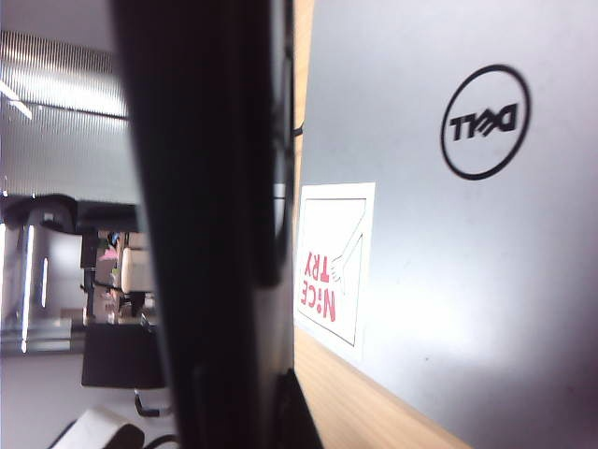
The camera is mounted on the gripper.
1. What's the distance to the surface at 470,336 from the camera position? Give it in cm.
15.1cm
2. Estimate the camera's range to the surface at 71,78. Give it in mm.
3434mm
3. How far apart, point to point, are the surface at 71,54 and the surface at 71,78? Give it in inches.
7.5in
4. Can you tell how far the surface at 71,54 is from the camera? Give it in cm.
332.8cm
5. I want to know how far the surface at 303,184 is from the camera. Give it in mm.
292mm
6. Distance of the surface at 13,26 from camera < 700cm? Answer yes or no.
Yes
